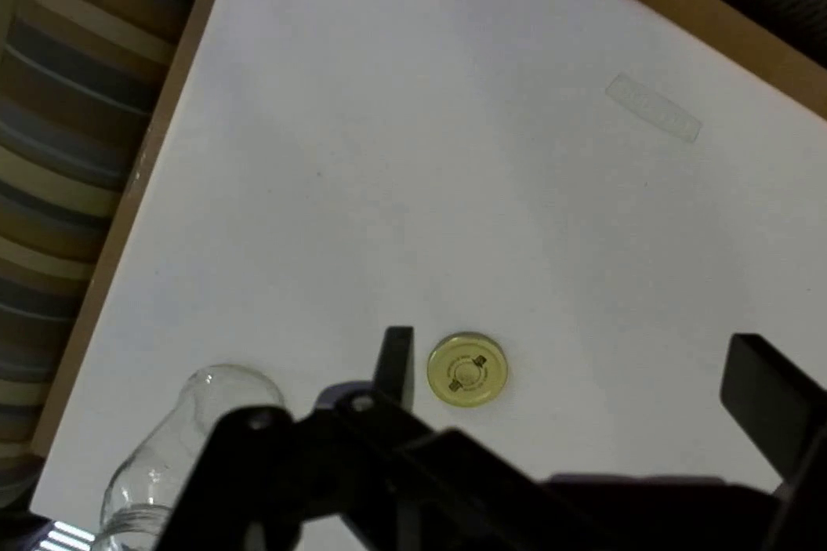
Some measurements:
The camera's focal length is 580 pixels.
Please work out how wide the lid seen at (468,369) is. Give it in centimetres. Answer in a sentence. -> Side to side, the width of the lid seen at (468,369) is about 6.6 cm.
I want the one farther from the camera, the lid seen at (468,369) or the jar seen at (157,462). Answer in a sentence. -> Of the two, the lid seen at (468,369) and the jar seen at (157,462), the farther is the lid.
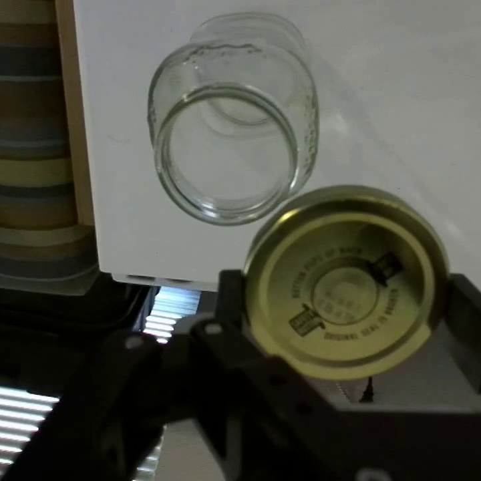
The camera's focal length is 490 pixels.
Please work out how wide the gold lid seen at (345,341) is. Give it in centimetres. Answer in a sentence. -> Side to side, the width of the gold lid seen at (345,341) is about 6.2 cm.
